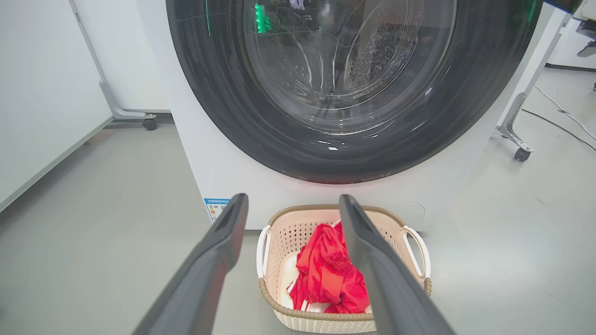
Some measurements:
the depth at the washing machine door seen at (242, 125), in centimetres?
about 36.2 centimetres

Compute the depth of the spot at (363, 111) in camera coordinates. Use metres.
about 0.402 metres

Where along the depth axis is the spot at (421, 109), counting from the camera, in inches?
about 13.6 inches

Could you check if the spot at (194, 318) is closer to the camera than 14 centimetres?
yep

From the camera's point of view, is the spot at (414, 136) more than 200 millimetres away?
yep

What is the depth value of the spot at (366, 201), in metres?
about 0.496 metres

